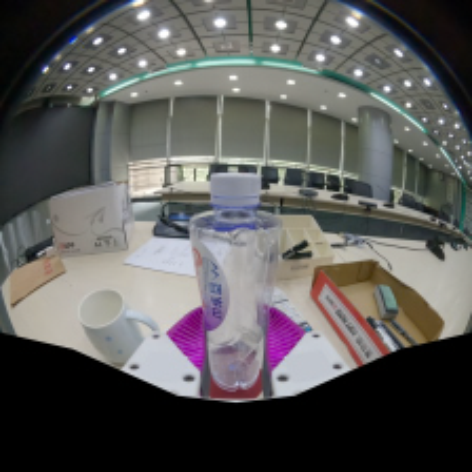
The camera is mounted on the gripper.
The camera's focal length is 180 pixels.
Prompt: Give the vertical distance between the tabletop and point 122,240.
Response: 3.7 cm

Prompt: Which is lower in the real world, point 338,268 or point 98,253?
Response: point 98,253

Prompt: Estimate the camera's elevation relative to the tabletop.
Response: 27.0 cm

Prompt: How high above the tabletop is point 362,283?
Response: 0.0 cm

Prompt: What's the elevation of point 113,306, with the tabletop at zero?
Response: 7.4 cm

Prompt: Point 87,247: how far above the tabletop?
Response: 2.8 cm

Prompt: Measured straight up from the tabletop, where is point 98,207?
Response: 16.0 cm

